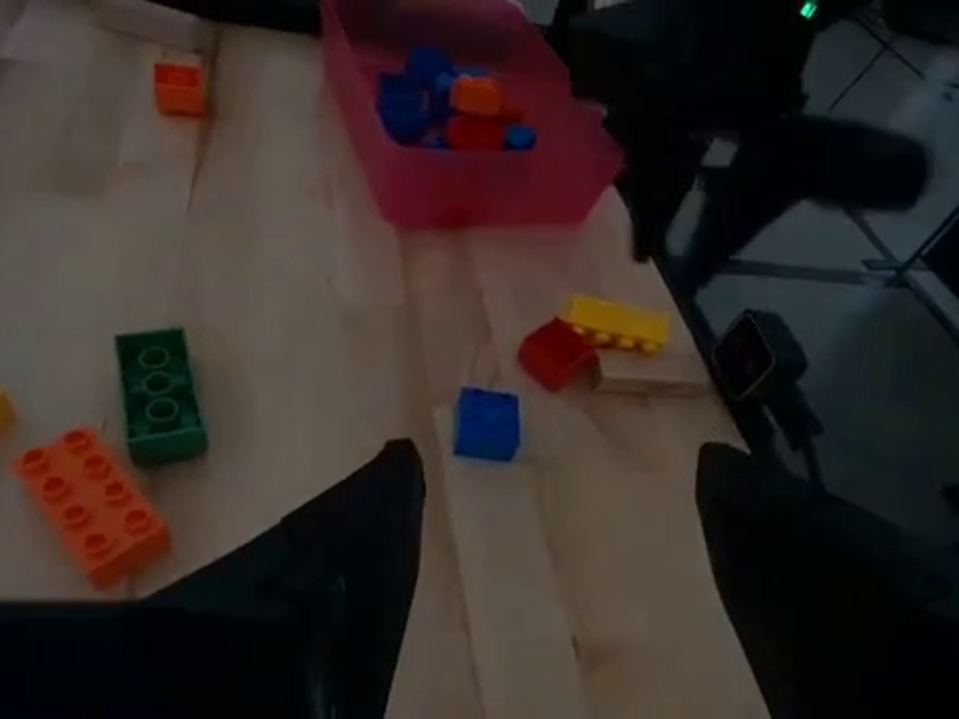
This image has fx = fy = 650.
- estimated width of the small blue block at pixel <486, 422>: 35 mm
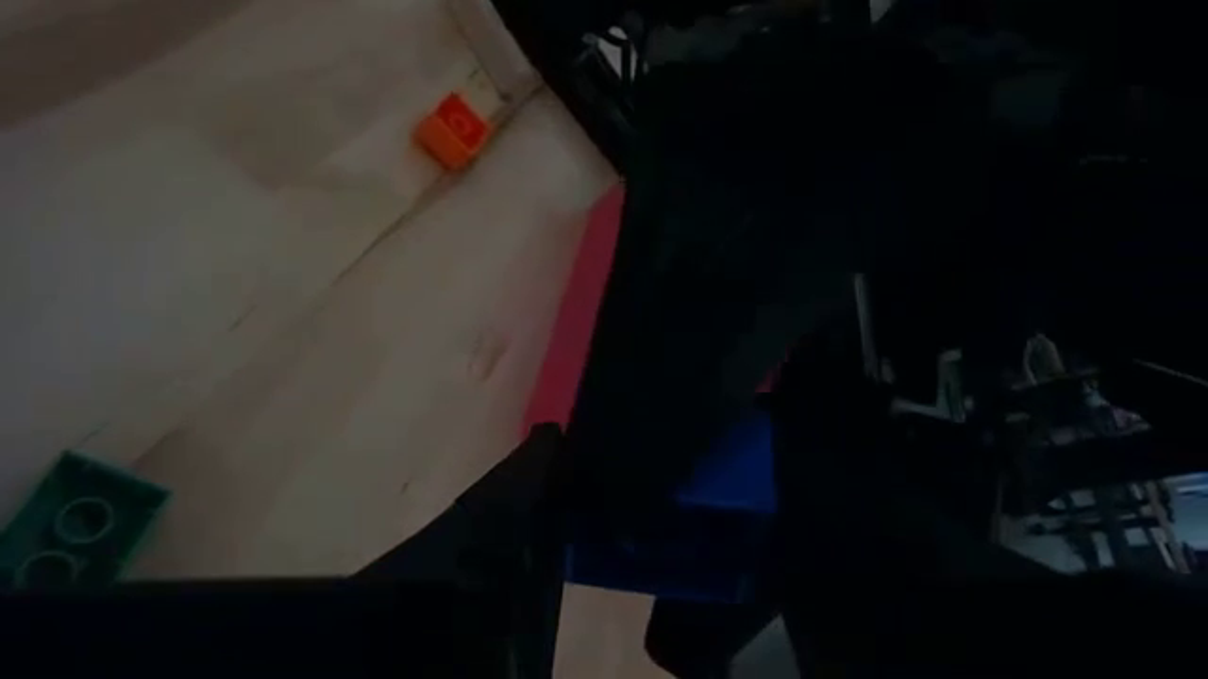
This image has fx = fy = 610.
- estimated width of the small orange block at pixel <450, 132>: 32 mm
